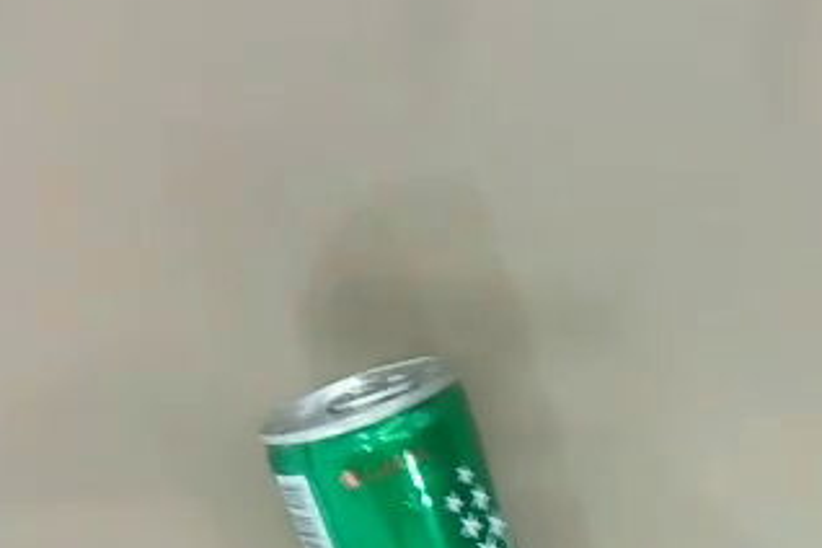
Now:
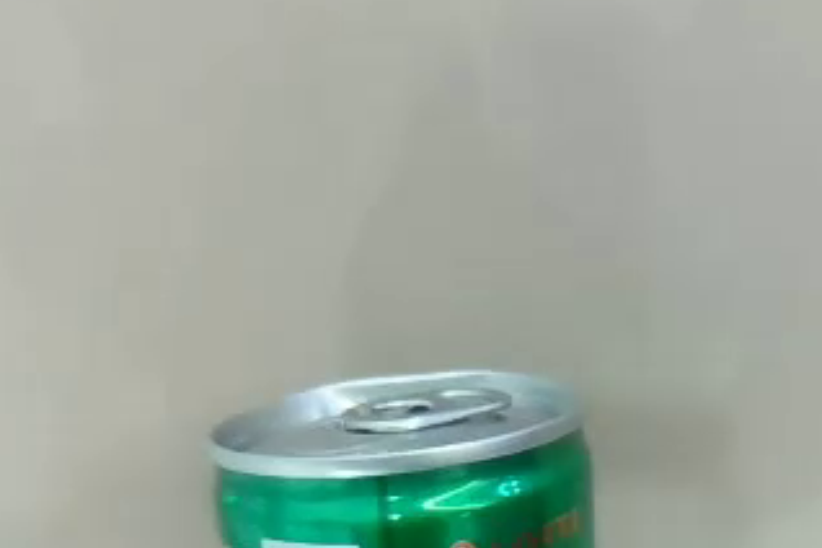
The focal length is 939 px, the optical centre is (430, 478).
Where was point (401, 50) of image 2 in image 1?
[381, 91]
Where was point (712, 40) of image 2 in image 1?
[614, 54]
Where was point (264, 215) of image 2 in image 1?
[296, 230]
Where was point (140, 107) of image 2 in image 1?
[178, 157]
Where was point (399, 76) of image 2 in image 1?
[383, 112]
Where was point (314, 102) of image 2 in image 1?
[320, 139]
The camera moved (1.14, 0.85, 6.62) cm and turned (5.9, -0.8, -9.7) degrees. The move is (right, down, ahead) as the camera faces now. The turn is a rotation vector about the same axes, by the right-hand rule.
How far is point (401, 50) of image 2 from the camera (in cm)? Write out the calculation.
Match in image 1: (381, 91)
Lens distortion: too large to triangulate
Depth ≈ 17.5 cm
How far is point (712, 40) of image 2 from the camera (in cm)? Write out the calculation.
Match in image 1: (614, 54)
Lens distortion: too large to triangulate
Depth ≈ 15.7 cm
